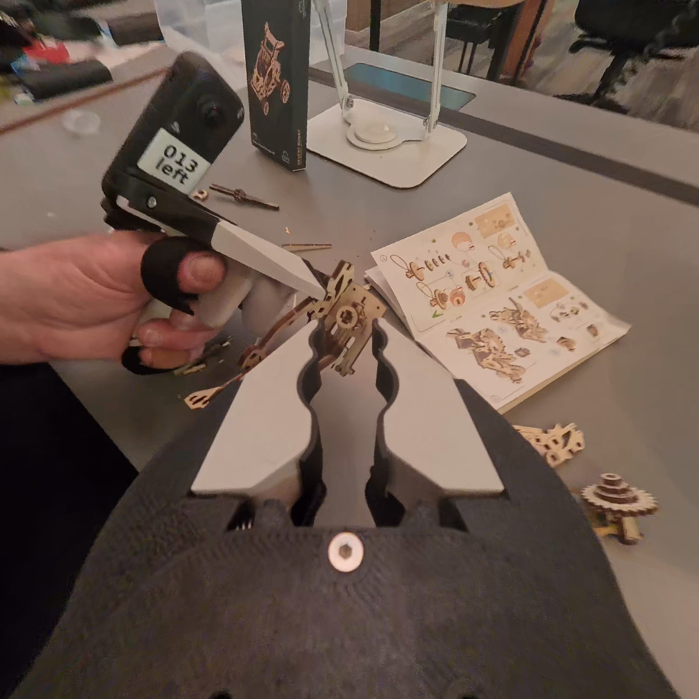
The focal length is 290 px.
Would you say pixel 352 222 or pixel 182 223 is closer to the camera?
pixel 182 223

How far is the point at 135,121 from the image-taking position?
471mm

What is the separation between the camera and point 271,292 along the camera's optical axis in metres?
0.19

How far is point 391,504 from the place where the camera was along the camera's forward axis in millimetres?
195

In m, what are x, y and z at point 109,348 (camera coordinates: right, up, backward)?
(-0.162, 0.001, -0.198)

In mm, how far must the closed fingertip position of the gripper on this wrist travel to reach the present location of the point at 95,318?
159

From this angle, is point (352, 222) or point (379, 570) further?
point (352, 222)

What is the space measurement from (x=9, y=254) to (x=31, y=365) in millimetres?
140

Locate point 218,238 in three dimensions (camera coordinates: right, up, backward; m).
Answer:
(-0.067, 0.057, -0.150)

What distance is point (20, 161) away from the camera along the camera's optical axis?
41.6 centimetres

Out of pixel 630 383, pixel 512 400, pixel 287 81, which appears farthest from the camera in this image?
pixel 287 81

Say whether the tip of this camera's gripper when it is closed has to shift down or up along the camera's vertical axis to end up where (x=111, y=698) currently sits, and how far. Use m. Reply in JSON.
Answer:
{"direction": "down", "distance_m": 0.058}

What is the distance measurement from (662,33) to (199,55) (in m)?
1.68

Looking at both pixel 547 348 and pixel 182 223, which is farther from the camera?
pixel 547 348

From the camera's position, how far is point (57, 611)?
0.571ft

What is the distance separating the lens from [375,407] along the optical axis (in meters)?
0.23

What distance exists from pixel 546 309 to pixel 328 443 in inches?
8.92

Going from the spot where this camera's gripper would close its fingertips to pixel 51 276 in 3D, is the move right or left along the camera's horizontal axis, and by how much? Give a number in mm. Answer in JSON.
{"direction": "left", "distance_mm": 167}

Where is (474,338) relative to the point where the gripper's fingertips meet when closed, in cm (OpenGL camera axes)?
(10.5, -0.5, -9.7)

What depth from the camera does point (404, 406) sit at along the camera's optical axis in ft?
0.28

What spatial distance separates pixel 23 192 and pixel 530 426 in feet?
2.08

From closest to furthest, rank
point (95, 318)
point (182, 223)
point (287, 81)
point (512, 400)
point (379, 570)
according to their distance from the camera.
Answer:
point (379, 570)
point (182, 223)
point (95, 318)
point (512, 400)
point (287, 81)

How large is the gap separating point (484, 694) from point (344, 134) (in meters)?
0.54

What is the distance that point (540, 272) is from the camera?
0.961 ft

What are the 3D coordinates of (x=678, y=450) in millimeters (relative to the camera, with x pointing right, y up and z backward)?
(235, -72, -210)

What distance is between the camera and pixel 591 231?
325 mm
